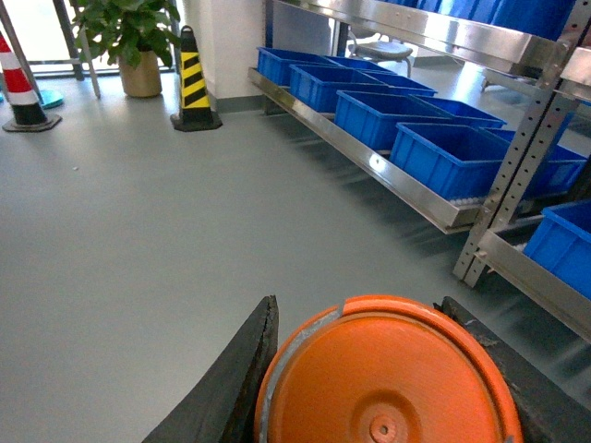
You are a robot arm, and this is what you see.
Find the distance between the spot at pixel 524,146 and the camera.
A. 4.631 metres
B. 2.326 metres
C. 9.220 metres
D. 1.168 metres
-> D.
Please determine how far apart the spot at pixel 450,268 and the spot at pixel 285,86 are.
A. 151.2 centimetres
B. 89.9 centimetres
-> A.
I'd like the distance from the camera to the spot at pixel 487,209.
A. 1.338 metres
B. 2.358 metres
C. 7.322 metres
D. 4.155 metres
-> A.
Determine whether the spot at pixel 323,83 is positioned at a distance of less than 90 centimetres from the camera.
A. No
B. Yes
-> A.
